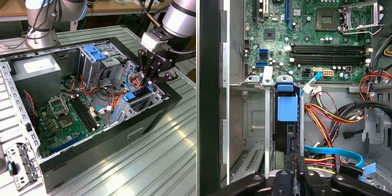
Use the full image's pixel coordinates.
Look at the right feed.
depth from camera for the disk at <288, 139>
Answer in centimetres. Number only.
17.8
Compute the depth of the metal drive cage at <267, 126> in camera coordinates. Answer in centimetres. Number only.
17.4
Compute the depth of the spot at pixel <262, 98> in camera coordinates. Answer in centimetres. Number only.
32.6
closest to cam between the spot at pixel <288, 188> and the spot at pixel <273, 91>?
spot at pixel <288, 188>
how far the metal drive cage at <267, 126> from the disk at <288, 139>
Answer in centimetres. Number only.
2.7
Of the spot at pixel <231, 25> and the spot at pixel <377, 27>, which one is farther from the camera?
spot at pixel <377, 27>
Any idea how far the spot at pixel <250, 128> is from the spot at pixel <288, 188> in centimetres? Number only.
24.9
